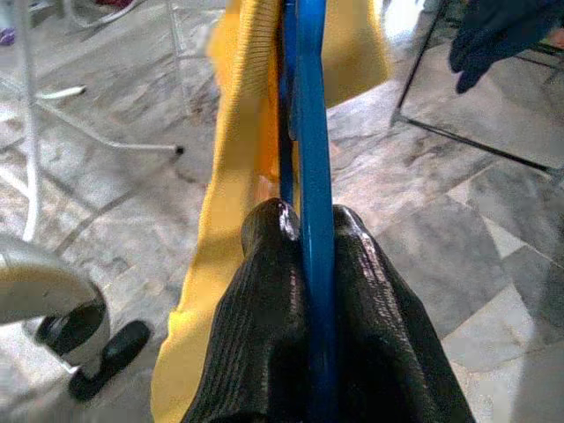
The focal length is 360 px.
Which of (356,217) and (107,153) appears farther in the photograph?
(107,153)

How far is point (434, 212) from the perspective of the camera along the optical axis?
1049 mm

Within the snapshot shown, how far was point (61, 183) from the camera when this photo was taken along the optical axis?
3.428 feet

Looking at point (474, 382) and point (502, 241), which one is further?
point (502, 241)

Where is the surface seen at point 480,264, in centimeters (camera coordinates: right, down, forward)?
(53.5, 15.6, 96.1)

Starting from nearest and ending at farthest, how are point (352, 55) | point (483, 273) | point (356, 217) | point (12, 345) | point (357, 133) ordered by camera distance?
point (356, 217), point (352, 55), point (12, 345), point (483, 273), point (357, 133)

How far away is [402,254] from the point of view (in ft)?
3.178

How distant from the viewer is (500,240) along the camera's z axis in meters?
1.006

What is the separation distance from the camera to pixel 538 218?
1052 millimetres

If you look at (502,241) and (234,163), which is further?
(502,241)

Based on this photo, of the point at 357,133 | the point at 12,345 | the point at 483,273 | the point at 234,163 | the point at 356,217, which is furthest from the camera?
the point at 357,133

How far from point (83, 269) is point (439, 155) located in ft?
3.649

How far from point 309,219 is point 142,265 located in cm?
93.2

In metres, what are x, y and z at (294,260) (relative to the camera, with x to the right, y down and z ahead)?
(0.002, 0.010, 0.067)

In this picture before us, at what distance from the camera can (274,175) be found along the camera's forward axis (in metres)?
0.135

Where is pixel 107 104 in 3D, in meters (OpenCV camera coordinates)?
(-0.609, -0.358, 1.236)

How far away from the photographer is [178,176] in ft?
3.521

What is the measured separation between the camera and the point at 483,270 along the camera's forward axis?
3.127 ft

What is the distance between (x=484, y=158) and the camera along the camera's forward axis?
46.44 inches

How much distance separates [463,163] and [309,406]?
1.261 meters

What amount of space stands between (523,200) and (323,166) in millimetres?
1248

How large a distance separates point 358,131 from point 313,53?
46.90 inches

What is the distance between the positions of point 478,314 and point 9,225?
4.114ft
